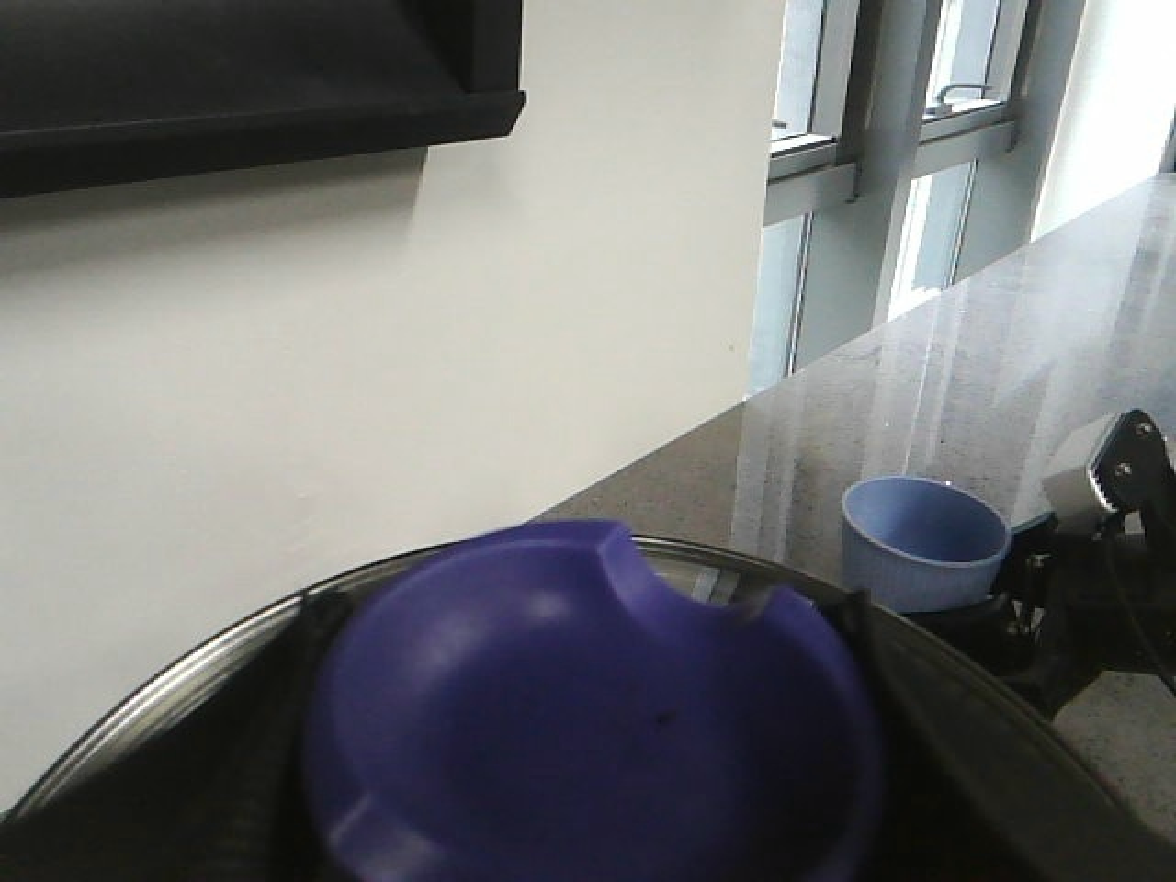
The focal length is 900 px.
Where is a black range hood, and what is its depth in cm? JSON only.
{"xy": [124, 90], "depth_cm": 34.3}
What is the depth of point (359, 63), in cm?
42.2
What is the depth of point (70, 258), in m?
0.395
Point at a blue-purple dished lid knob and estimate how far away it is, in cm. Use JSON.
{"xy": [533, 715], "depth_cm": 8.8}
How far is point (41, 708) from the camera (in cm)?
45.0
